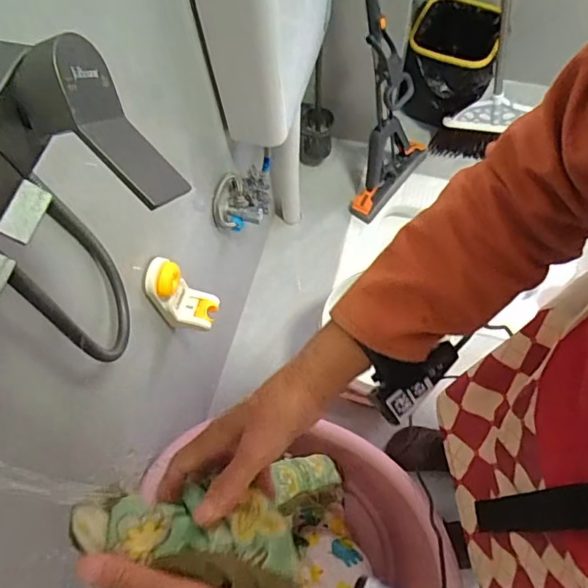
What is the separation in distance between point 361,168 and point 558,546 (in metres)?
1.254

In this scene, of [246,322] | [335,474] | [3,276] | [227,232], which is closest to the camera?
[3,276]

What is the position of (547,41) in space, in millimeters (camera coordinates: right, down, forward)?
(750, -746, 1535)

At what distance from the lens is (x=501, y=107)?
1406 mm

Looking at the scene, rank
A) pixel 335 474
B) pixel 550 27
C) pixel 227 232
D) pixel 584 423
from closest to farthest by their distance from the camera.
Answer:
pixel 584 423, pixel 335 474, pixel 227 232, pixel 550 27

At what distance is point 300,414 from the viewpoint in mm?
347

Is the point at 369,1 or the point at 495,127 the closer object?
the point at 369,1

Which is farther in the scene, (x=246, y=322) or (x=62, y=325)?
(x=246, y=322)

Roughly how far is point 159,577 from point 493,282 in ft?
0.900

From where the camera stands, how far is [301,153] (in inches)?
56.50

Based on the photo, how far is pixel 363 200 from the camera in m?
1.434

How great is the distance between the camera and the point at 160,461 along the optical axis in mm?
882

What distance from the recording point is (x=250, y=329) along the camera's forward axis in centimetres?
134.4

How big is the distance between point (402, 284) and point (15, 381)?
39.3 centimetres

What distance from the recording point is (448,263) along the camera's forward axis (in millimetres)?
333

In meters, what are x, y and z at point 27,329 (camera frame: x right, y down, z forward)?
(-0.264, 0.035, 0.514)

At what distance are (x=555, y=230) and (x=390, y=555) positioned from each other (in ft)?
2.544

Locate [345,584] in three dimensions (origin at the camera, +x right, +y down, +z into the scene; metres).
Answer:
(0.090, 0.505, 0.902)

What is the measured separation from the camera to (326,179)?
1497 mm

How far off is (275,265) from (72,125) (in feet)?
3.851

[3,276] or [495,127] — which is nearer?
[3,276]

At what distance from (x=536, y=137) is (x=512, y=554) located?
17.13 inches

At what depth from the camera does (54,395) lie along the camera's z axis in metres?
0.583
